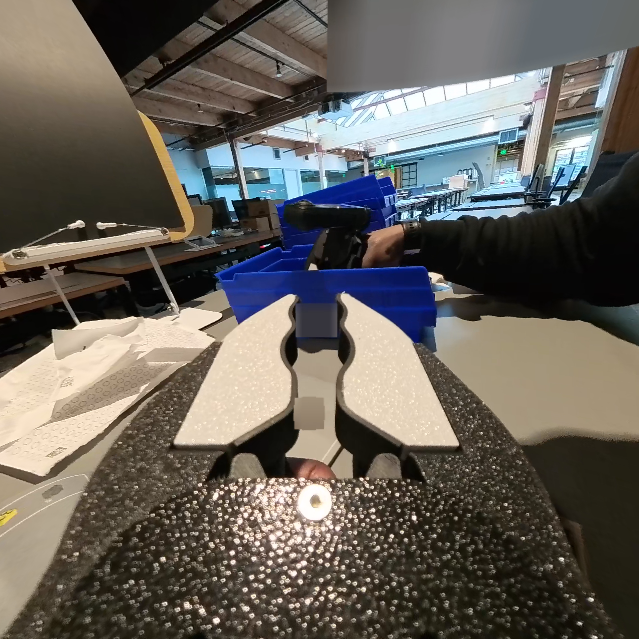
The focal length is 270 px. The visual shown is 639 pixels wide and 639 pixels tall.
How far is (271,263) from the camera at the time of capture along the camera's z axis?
1.721 ft

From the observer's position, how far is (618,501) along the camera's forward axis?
15.7cm

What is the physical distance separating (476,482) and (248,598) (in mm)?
46

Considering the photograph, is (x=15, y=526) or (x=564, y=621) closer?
(x=564, y=621)

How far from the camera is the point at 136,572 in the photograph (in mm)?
41

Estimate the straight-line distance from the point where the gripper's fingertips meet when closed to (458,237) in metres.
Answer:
0.313

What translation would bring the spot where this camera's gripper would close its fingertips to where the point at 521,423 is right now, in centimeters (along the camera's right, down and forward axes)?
(16.3, 9.4, 7.3)

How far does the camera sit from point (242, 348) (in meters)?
0.091

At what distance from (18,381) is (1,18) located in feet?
1.744

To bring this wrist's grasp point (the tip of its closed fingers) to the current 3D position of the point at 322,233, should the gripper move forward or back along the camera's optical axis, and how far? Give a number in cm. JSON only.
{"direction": "forward", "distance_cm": 24.5}

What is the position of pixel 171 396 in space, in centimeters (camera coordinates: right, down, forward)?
(-4.1, 2.1, 7.4)

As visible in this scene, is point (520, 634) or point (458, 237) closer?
point (520, 634)

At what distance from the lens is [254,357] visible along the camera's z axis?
0.087 m

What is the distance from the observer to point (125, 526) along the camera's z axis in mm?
49

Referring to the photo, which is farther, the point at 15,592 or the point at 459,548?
the point at 15,592

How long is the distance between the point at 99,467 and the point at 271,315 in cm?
6.7

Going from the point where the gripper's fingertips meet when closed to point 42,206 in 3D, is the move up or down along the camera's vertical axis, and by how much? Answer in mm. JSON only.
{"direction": "up", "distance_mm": 151}

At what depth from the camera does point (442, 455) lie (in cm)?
6.1

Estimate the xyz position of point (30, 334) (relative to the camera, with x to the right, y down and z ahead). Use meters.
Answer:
(-1.427, 0.075, 1.325)

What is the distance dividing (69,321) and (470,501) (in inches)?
69.55

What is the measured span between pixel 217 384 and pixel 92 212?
0.515 m

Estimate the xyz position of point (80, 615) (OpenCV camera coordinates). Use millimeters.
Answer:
(-33, 41, 37)

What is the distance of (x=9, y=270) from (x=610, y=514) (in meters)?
0.650

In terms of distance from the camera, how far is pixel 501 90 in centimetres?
497.5

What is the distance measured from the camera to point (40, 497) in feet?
0.501

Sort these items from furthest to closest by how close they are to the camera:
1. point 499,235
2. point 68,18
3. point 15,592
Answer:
1. point 68,18
2. point 499,235
3. point 15,592

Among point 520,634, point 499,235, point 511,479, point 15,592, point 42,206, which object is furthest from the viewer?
point 42,206
